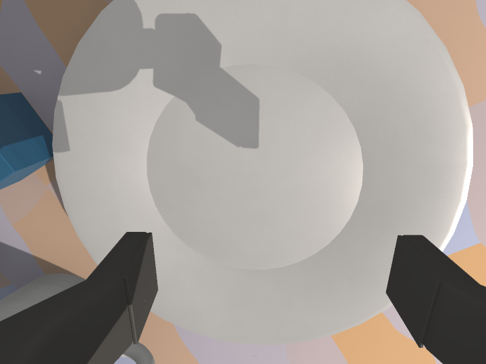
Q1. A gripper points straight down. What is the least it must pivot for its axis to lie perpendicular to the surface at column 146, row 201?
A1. ~21°

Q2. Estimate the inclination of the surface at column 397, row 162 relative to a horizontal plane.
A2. ~20°

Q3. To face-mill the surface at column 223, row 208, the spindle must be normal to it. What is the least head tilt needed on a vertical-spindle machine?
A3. ~0°

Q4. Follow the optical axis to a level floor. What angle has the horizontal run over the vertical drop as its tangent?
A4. ~21°

